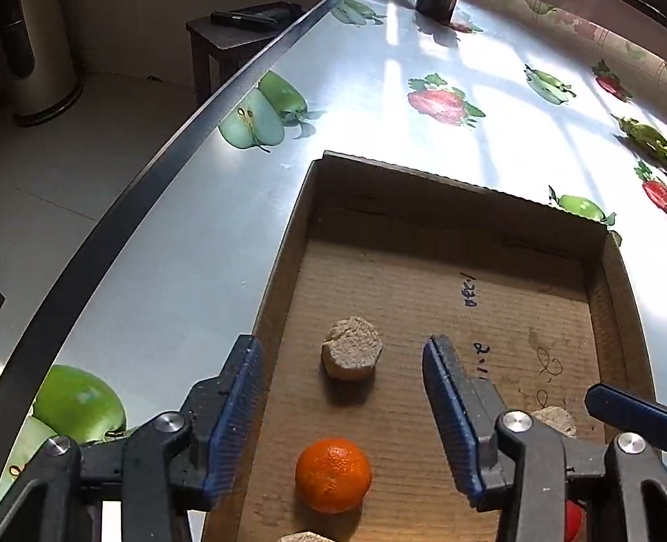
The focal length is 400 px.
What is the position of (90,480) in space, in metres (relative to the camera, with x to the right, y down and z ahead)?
(-0.052, 0.046, 0.066)

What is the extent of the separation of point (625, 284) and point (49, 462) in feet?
0.909

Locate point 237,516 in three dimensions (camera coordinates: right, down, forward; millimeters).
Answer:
(-40, 103, 140)

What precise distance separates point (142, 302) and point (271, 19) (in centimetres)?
103.7

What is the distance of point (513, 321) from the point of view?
213mm

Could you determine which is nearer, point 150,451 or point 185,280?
point 150,451

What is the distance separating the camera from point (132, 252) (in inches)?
7.21

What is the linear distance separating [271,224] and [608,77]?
0.583 m

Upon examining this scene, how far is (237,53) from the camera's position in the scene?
0.885m

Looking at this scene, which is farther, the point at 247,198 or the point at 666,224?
the point at 666,224

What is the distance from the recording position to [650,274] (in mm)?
251

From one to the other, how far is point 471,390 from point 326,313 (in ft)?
0.397

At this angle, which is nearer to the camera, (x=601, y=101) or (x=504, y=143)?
(x=504, y=143)

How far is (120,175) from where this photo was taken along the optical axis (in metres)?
1.200

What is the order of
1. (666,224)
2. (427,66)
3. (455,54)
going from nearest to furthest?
(666,224), (427,66), (455,54)

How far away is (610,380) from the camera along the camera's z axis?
7.51 inches

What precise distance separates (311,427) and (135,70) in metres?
1.784

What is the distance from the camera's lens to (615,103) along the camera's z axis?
1.379 feet

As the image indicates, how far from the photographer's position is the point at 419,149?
0.290m

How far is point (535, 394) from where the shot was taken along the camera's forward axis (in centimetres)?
18.9

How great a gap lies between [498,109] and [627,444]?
352 millimetres

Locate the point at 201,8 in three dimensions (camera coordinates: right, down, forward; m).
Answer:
(-0.485, -0.927, 1.152)

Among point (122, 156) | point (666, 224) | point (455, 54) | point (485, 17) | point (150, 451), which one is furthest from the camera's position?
point (122, 156)
